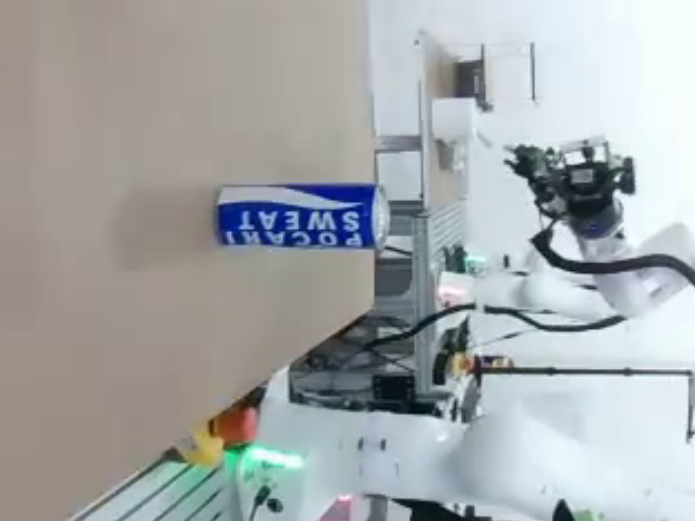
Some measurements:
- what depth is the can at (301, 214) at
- That's 62.1 cm.
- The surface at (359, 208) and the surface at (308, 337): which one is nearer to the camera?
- Looks like the surface at (359, 208).
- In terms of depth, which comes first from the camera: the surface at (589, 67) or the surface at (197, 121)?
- I'd say the surface at (197, 121).
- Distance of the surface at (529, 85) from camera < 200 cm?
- No.
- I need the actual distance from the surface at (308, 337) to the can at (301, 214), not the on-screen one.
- Just about 28.2 cm.
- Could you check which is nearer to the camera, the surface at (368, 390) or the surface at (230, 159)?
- The surface at (230, 159) sits closer.
